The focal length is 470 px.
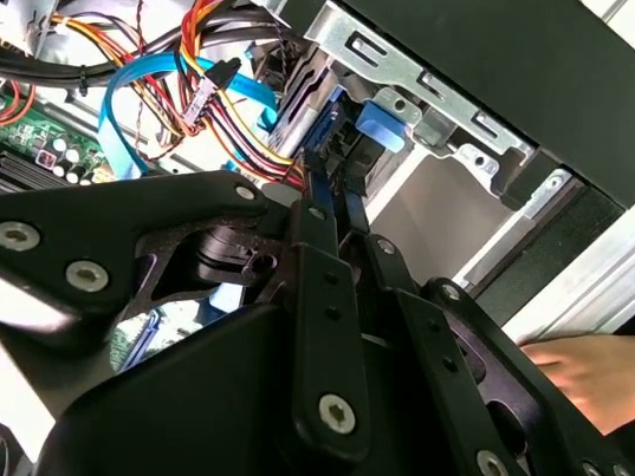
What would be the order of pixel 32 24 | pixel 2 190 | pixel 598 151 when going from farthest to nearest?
pixel 2 190
pixel 32 24
pixel 598 151

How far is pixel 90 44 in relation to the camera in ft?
0.891

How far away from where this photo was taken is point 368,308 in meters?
0.110

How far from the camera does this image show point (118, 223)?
0.080m

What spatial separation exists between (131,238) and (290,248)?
0.035 meters

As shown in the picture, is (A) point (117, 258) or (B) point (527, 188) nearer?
(A) point (117, 258)

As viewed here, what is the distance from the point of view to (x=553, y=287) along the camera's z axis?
0.402 m

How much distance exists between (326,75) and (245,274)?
0.101 m

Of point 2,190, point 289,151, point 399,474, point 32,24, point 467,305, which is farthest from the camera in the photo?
point 2,190

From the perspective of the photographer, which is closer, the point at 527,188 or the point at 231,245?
the point at 231,245

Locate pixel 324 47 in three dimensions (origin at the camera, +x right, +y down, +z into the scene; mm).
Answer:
(2, -55, 133)

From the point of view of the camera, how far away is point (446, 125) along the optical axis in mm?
164

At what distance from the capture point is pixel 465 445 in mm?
71

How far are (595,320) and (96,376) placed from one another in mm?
457

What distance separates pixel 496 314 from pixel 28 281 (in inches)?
6.31

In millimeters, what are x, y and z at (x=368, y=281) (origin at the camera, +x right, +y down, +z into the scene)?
(12, 11, 116)

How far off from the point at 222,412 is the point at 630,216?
0.401 metres

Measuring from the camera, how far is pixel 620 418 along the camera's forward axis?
0.415m

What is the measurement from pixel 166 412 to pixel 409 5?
114 mm

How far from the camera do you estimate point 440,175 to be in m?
0.265

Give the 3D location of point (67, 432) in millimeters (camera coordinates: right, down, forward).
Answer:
(-30, 23, 55)

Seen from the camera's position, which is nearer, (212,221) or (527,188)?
(212,221)

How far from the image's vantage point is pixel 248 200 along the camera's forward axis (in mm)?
110
